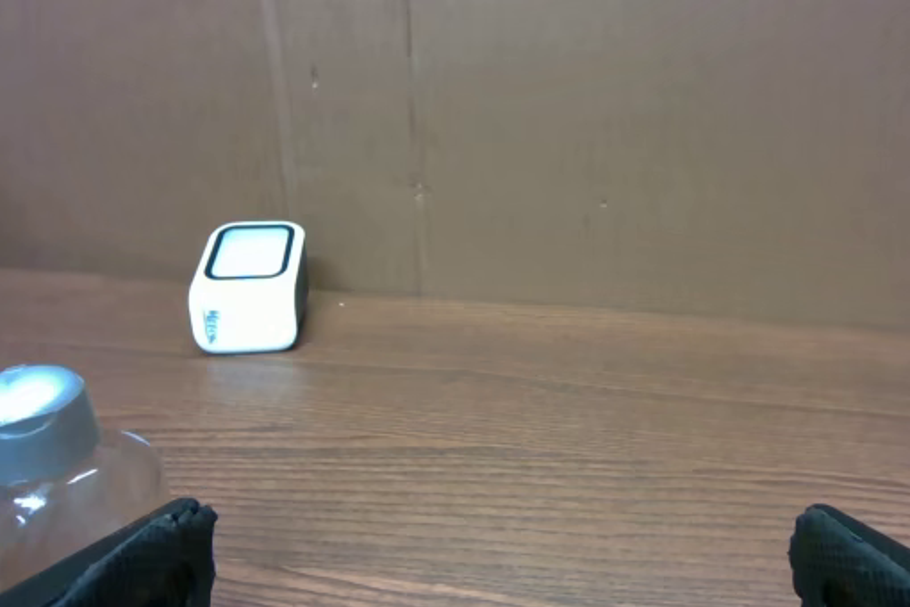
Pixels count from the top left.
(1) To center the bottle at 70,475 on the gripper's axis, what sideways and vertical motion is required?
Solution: left: 0.139 m and down: 0.047 m
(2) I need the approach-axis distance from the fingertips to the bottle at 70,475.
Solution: approximately 0.069 m
